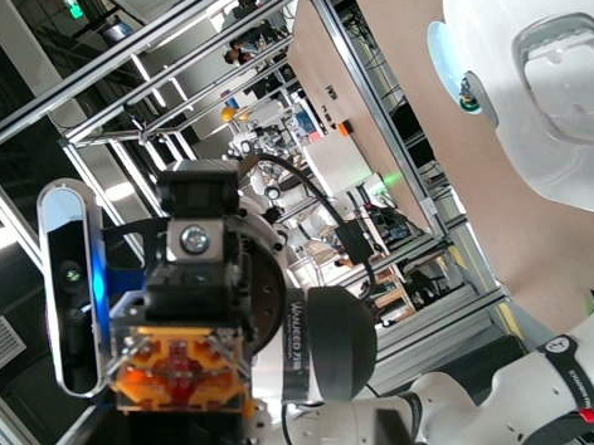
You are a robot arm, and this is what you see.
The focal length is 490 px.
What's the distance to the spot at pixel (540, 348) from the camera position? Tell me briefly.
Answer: Its depth is about 33.5 inches.
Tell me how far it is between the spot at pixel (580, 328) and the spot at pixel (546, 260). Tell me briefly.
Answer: My estimate is 9.1 inches.
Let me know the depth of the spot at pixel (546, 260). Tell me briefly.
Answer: About 41.3 inches.
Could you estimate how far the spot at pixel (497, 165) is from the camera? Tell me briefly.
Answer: 40.7 inches from the camera.
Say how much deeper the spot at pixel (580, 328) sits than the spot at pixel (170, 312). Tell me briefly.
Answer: 28.5 inches.
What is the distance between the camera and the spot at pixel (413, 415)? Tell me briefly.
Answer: 32.9 inches.
